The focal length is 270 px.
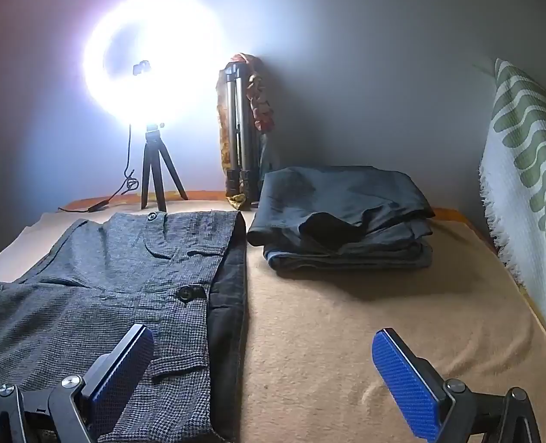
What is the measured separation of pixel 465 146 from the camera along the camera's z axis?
49.4 cm

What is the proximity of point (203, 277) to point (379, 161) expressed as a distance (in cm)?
45.4

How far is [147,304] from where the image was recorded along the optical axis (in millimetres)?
259

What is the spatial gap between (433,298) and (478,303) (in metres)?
0.080

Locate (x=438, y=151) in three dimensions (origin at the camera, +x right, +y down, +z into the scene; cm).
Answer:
(38.0, -16.9, 51.9)

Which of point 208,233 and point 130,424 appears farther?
point 208,233

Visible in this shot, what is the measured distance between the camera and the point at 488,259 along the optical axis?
371 mm

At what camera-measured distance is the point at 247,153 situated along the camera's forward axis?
52.0 cm

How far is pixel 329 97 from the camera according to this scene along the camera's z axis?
1.699 feet

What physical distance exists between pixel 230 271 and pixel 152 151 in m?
0.329

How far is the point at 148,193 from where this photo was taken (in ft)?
1.853

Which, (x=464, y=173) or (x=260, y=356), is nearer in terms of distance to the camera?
(x=260, y=356)

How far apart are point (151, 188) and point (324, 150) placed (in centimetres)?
40.7

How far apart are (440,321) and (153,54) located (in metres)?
0.740

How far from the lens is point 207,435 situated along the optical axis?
0.134 m

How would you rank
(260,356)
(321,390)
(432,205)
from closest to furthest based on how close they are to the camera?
(321,390)
(260,356)
(432,205)

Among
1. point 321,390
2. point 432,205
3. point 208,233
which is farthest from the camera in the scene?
point 432,205

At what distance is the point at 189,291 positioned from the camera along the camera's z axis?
0.277 m

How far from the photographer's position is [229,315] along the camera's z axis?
0.265 meters

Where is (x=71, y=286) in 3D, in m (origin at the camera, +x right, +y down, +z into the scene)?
(-0.275, 0.082, 0.283)

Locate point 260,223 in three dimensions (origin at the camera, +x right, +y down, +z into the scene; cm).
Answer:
(-1.7, 0.2, 36.2)

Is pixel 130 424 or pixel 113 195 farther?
pixel 113 195

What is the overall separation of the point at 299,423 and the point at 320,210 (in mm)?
287
